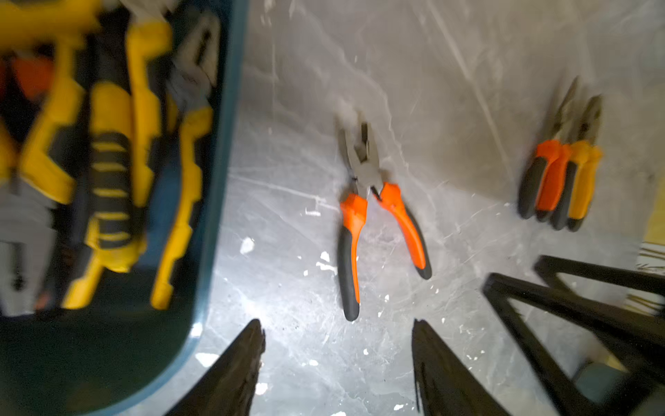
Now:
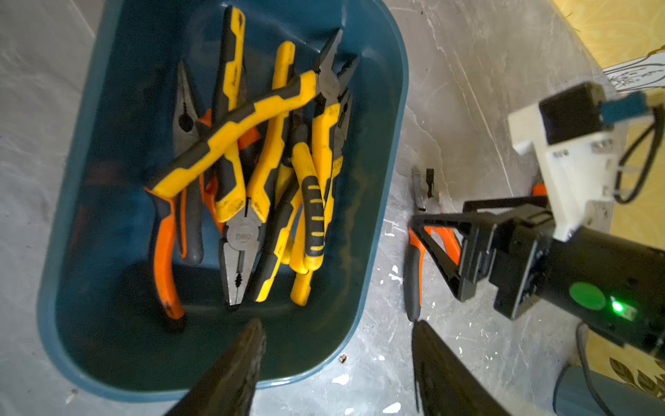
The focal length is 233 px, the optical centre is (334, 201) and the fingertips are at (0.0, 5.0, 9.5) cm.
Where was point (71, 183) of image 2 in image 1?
out of view
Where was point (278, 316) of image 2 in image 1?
[131, 321]
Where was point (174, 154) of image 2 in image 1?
out of view
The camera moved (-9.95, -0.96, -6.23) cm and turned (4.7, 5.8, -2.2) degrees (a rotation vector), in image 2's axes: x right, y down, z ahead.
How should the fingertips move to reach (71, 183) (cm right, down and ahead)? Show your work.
Match in image 1: out of view, so can't triangulate
Depth by eye ≈ 9.7 cm
Right of the camera = (x − centre x) × depth ÷ focal length = (71 − 334) × 9.7 ÷ 233 = -10.9 cm
Down from the camera = (y − centre y) × depth ÷ focal length = (183 − 201) × 9.7 ÷ 233 = -0.7 cm
From the fingertips = (right, down, depth) − fingertips = (-10.9, -0.7, 9.7) − (0.0, 5.0, 9.5) = (-10.9, -5.7, 0.2) cm
Would closing now pinch that exact spot? no
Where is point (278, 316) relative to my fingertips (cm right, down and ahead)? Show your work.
Match in image 1: (131, 321)
Lens distortion: small
Corrected for the turn = (131, 321) rotated by (-4.7, -5.8, 2.2) degrees = (67, 351)
Shift in x = 67 − 278 = -211 px
Pixels from centre = 67 − 334 = -267 px
Depth = (focal length × move right − pixels from centre × move ahead) ÷ shift = (233 × (-9.95) − (-267) × (-6.23)) ÷ (-211) = (-2318.35 − 1663.41) ÷ (-211) = -3981.76 ÷ (-211) = 18.9 cm
Right of the camera ≈ -4.6 cm
Down from the camera ≈ 8.8 cm
From the fingertips = (right, down, depth) − fingertips = (-4.6, 8.8, 18.9) − (0.0, 5.0, 9.5) = (-4.6, 3.8, 9.4) cm
Would closing now pinch that exact spot? no
